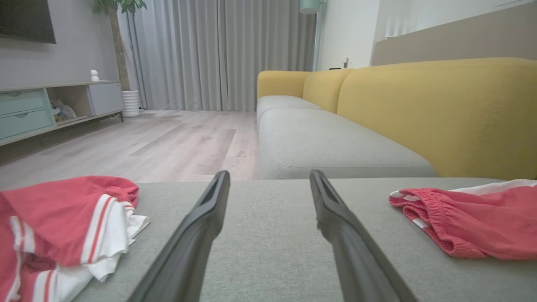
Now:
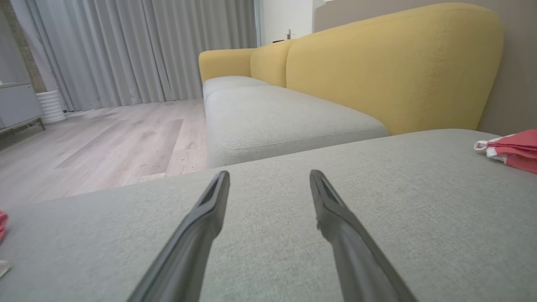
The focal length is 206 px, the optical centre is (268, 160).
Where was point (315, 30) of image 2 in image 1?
[373, 63]
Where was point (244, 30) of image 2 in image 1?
[303, 53]
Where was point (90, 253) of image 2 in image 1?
hidden
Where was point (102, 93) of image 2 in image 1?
[171, 97]
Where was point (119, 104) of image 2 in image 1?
[183, 108]
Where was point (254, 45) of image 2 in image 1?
[310, 68]
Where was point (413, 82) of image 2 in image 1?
[466, 129]
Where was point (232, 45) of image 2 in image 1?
[289, 66]
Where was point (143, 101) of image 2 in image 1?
[204, 108]
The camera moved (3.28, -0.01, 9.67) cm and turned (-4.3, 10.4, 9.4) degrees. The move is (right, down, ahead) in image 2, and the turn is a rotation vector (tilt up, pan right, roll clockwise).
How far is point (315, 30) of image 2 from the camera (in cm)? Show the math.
Same point in image 1: (373, 63)
Lens distortion: small
Without the rotation = (373, 63) rotated by (4.3, -10.4, -9.4) degrees = (315, 38)
Shift in y = 38 - 30 = 8 px, too small to triangulate
Depth by eye: about 165.4 cm
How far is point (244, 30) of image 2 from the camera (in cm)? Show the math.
Same point in image 1: (303, 53)
Lens distortion: small
Without the rotation = (303, 53) rotated by (4.3, -10.4, -9.4) degrees = (246, 32)
Shift in x = 246 - 244 = 2 px, too small to triangulate
Depth by eye: about 322.8 cm
